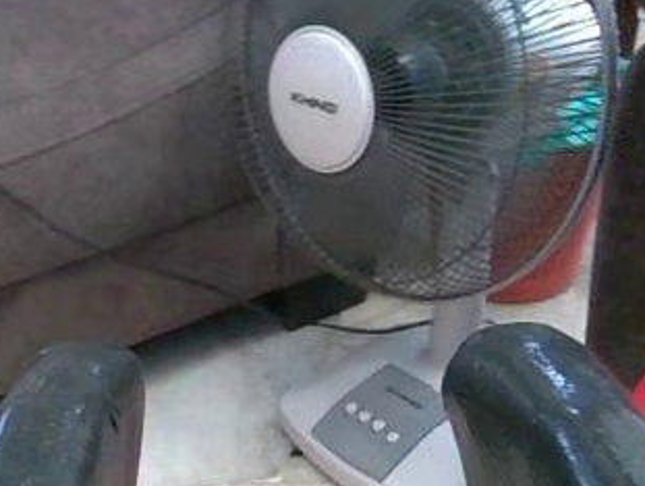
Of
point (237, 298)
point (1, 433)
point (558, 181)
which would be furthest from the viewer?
point (237, 298)

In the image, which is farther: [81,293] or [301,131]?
[81,293]

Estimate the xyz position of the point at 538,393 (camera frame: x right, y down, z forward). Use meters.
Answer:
(0.021, 0.015, 0.084)

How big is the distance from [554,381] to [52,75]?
0.68 meters

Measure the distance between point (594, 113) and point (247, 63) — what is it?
0.860 ft

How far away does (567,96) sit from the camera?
1.854ft

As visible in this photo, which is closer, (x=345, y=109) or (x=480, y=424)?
(x=480, y=424)

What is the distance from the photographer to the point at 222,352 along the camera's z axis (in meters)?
0.99

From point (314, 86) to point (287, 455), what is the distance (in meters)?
0.41

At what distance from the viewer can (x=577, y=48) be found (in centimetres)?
55.2

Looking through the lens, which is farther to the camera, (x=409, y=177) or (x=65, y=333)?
(x=65, y=333)

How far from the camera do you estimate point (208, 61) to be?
76.2 cm

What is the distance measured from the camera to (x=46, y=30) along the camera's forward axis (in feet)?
2.35

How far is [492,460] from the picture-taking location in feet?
0.30

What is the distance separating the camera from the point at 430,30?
0.62 metres

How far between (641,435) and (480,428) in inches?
0.90

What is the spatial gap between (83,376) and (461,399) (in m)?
0.04

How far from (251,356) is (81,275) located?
0.878 feet

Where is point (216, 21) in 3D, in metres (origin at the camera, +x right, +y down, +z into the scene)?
(-0.097, -0.197, 0.773)

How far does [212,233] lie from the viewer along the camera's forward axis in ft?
2.82

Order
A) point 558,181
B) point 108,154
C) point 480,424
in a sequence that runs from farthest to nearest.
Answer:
point 108,154 > point 558,181 > point 480,424

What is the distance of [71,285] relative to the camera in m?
0.79

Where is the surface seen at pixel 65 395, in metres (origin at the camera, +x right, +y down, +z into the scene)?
(-0.025, 0.014, 0.077)
